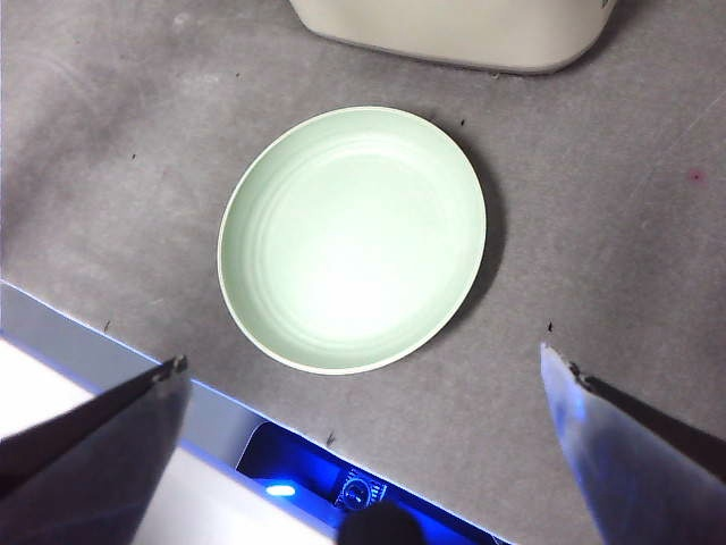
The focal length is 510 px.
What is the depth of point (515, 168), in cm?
36.4
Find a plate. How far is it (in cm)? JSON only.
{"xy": [354, 227], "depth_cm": 38.0}
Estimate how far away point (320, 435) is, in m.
0.349
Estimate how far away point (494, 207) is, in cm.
36.0
